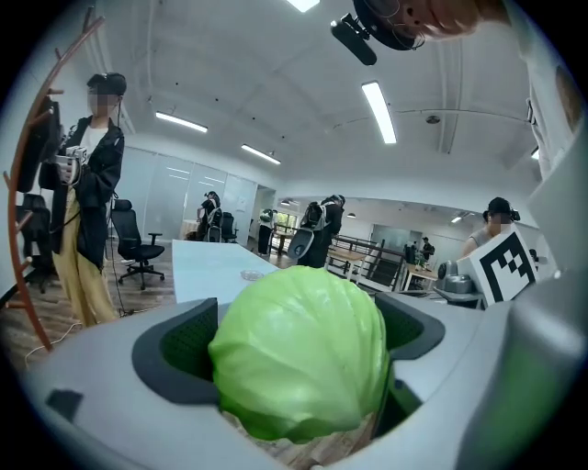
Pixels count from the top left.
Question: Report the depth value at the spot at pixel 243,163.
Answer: 4.22 m.

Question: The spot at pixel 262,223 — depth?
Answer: 3.96 m.

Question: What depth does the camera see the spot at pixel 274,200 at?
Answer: 5.50 m.

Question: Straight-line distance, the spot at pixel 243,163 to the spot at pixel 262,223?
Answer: 2.21 m.

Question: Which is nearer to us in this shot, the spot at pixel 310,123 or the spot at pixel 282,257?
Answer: The spot at pixel 310,123.

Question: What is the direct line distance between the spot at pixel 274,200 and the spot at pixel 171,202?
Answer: 3.58 m.

